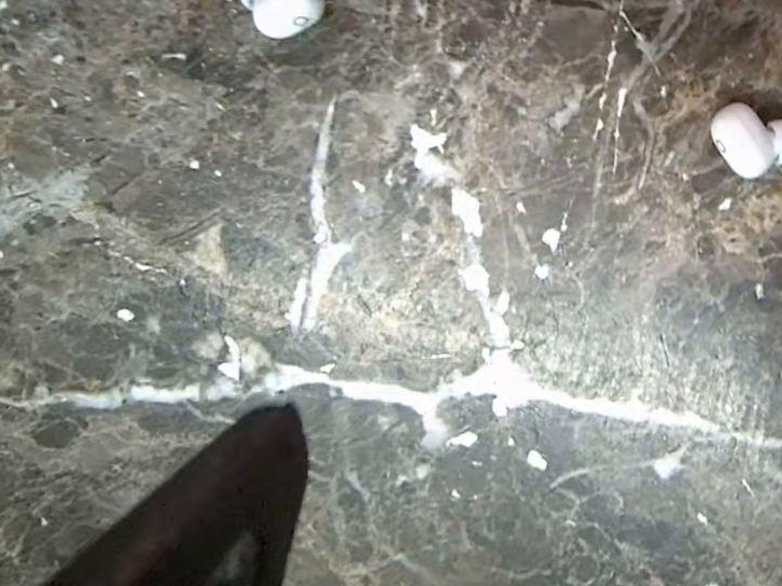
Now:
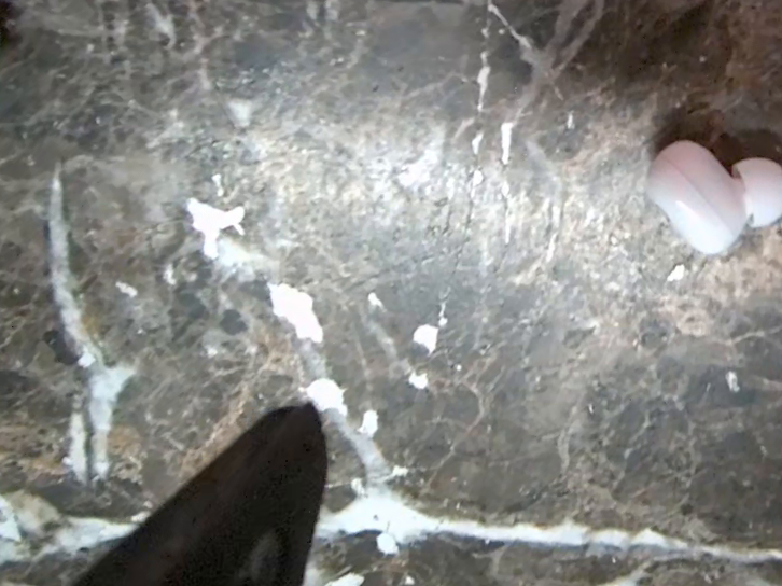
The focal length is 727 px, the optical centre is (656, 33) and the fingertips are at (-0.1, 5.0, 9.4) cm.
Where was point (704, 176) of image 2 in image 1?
[749, 124]
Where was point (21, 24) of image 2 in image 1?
[335, 3]
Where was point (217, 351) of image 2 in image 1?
[408, 237]
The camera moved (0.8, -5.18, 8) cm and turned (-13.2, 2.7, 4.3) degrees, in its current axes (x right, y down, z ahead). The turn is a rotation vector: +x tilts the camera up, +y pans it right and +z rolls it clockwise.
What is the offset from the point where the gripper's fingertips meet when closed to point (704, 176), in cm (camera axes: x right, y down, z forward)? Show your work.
In image 1: (749, 124)
Lens distortion: small
Corrected for the turn = (749, 124) rotated by (13.2, -2.7, -4.3) degrees = (714, -50)
Parallax in y = -50 - 176 = -226 px
Pixels from centre = -50 - 33 = -83 px
Depth = (focal length × move down - pixels from centre × move ahead) / parallax = (727 × (-5.18) - (-83) × 8) / (-226) = (-3765.86 - (-664)) / (-226) = -3101.86 / (-226) = 13.7 cm
Right of the camera ≈ 0.9 cm
Down from the camera ≈ 2.5 cm
Offset = (right, down, depth) - fingertips = (0.9, 2.5, 13.7) - (-0.1, 5.0, 9.4) = (1.0, -2.5, 4.3) cm
Is that point where the fingertips would close? no
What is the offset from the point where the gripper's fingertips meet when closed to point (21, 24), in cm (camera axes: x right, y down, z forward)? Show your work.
In image 1: (335, 3)
Lens distortion: small
Corrected for the turn = (335, 3) rotated by (13.2, -2.7, -4.3) degrees = (273, -145)
Parallax in x = 273 - 21 = 252 px
Pixels from centre = 273 - 656 = -383 px
Depth = (focal length × move right - pixels from centre × move ahead) / parallax = (727 × 0.8 - (-383) × 8) / 252 = (581.6 - (-3064)) / 252 = 3645.6 / 252 = 14.5 cm
Right of the camera = (x - centre x) × depth / focal length = (21 - 656) × 14.5 / 727 = -12.7 cm
Down from the camera = (y - centre y) × depth / focal length = (24 - 33) × 14.5 / 727 = -0.2 cm
Offset = (right, down, depth) - fingertips = (-12.7, -0.2, 14.5) - (-0.1, 5.0, 9.4) = (-12.6, -5.2, 5.1) cm
Is that point where the fingertips would close? no
